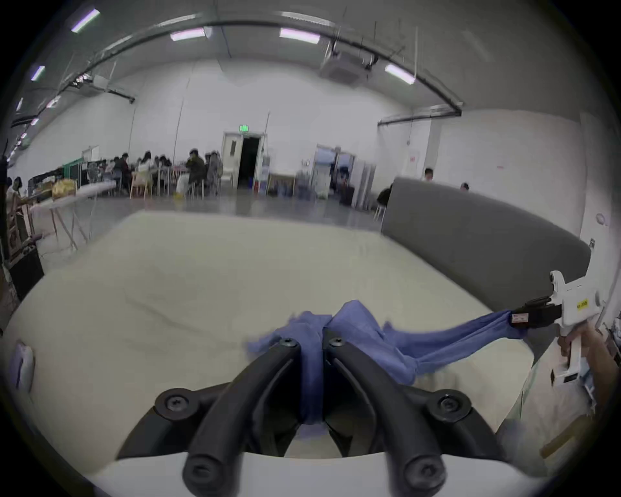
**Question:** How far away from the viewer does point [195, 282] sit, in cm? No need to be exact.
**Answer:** about 49 centimeters

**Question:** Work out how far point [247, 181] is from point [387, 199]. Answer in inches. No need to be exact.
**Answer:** about 204 inches

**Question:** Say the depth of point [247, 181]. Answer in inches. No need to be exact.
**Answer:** about 261 inches

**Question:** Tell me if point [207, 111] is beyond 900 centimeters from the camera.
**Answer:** no

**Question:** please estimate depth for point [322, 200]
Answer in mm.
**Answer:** about 6984 millimeters

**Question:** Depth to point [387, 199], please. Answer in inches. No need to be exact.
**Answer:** about 206 inches

